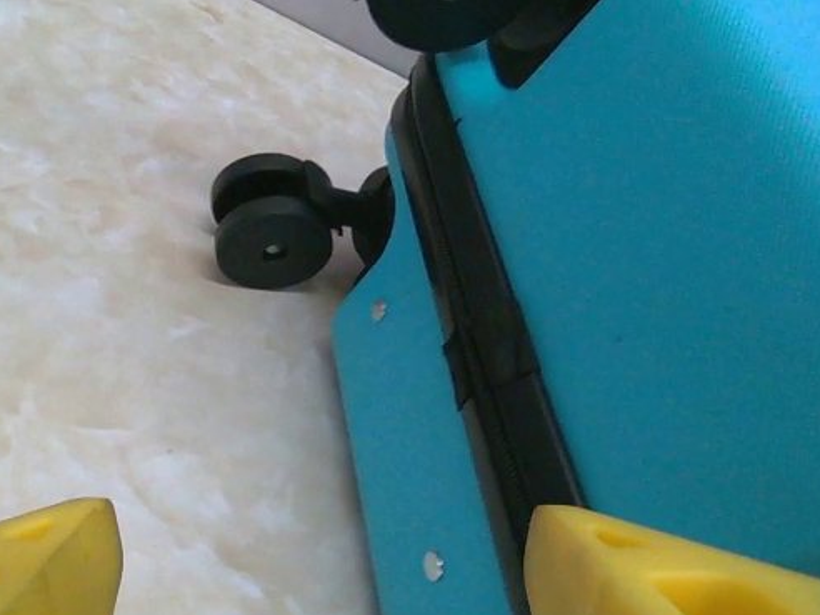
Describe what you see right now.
I see a bright blue suitcase with black zipper trim and black caster wheels on a cream marbled surface, with two yellow gripper fingers at the bottom of the view.

Using the camera on the wrist, should the hand be nudged up or down to point right at the luggage at pixel column 664, row 225?
Up

The wheel at pixel column 272, row 234 is to the right of the end effector, true?
No

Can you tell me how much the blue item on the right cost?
No, I can't tell its price from the picture.

Camera distance of the luggage at pixel column 664, row 225? Roughly is fine.
159 mm

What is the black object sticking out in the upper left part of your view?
It's a twin caster wheel on a suitcase.

For the luggage at pixel column 664, row 225, what's the left/right correction for the gripper? Roughly is fine.
83 mm to the right

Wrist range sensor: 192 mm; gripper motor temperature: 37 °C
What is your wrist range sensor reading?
My wrist range sensor reads 192 mm.

